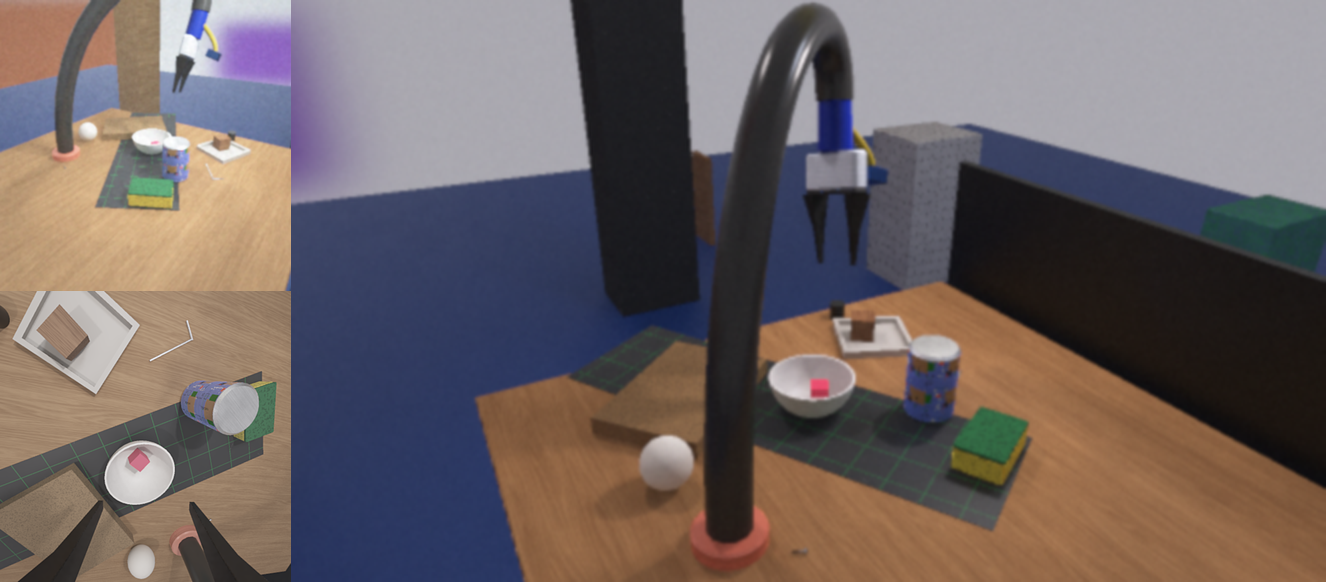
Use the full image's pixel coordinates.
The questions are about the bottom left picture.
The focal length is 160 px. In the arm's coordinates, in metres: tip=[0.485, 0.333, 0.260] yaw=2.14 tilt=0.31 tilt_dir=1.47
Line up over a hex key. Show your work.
Hex key: at (176, 346)
Spot straight below the gripper: (120, 428)
Error right in the image ≈ 0.101 m
Error up in the image ≈ 0.142 m
Image right, in the arm's axes = (cos(yaw), sin(yaw)) = (cos(2.14), sin(2.14)) = (-0.539, 0.842)
Image up, in the arm's axes = (-sin(yaw), cos(yaw)) = (-0.842, -0.539)
Move = error right × image right + error up × image up = 0.101 × (-0.539, 0.842) + 0.142 × (-0.842, -0.539) = (-0.174, 0.009) m
Target = tip + move = (0.485, 0.333) + (-0.174, 0.009) = (0.311, 0.342) m
Distance to move = √((-0.174)² + 0.009²) = 0.174 m
Already lined up (within 0.02 m)? 0.174 ≥ 0.02, so no
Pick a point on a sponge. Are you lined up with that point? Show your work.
Sponge: at (264, 412)
Spot straight below the gripper: (120, 428)
Error right in the image ≈ 0.284 m
Error up in the image ≈ 0.028 m
Image right, in the arm's axes = (cos(yaw), sin(yaw)) = (cos(2.14), sin(2.14)) = (-0.539, 0.842)
Image up, in the arm's axes = (-sin(yaw), cos(yaw)) = (-0.842, -0.539)
Move = error right × image right + error up × image up = 0.284 × (-0.539, 0.842) + 0.028 × (-0.842, -0.539) = (-0.177, 0.224) m
Target = tip + move = (0.485, 0.333) + (-0.177, 0.224) = (0.308, 0.557) m
Distance to move = √((-0.177)² + 0.224²) = 0.285 m
Lined up (within 0.02 m)? 0.285 ≥ 0.02, so no
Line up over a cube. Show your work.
Cube: at (64, 333)
Spot straight below the gripper: (120, 428)
Error right in the image ≈ -0.069 m
Error up in the image ≈ 0.143 m
Image right, in the arm's axes = (cos(yaw), sin(yaw)) = (cos(2.14), sin(2.14)) = (-0.539, 0.842)
Image up, in the arm's axes = (-sin(yaw), cos(yaw)) = (-0.842, -0.539)
Move = error right × image right + error up × image up = -0.069 × (-0.539, 0.842) + 0.143 × (-0.842, -0.539) = (-0.083, -0.135) m
Target = tip + move = (0.485, 0.333) + (-0.083, -0.135) = (0.402, 0.198) m
Distance to move = √((-0.083)² + (-0.135)²) = 0.158 m
Already lined up (within 0.02 m)? 0.158 ≥ 0.02, so no
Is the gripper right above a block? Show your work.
Block: at (138, 460)
Spot straight below the gripper: (120, 428)
Error right in the image ≈ 0.027 m
Error up in the image ≈ -0.052 m
Image right, in the arm's axes = (cos(yaw), sin(yaw)) = (cos(2.14), sin(2.14)) = (-0.539, 0.842)
Image up, in the arm's axes = (-sin(yaw), cos(yaw)) = (-0.842, -0.539)
Move = error right × image right + error up × image up = 0.027 × (-0.539, 0.842) + (-0.052) × (-0.842, -0.539) = (0.029, 0.051) m
Target = tip + move = (0.485, 0.333) + (0.029, 0.051) = (0.514, 0.384) m
Distance to move = √(0.029² + 0.051²) = 0.059 m
Lined up (within 0.02 m)? 0.059 ≥ 0.02, so no
